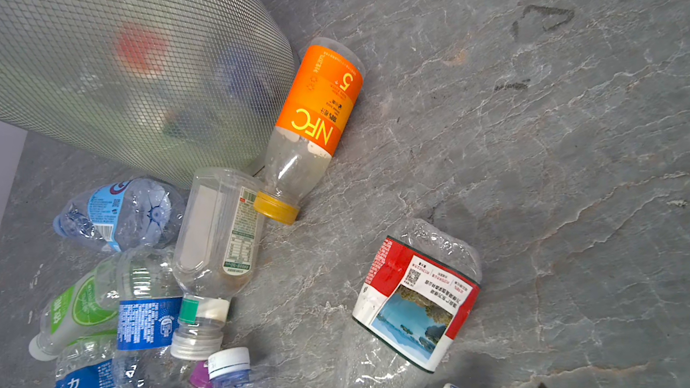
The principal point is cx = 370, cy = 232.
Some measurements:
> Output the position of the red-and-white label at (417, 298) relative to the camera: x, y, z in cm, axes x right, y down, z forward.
[2.6, 4.5, 21.8]
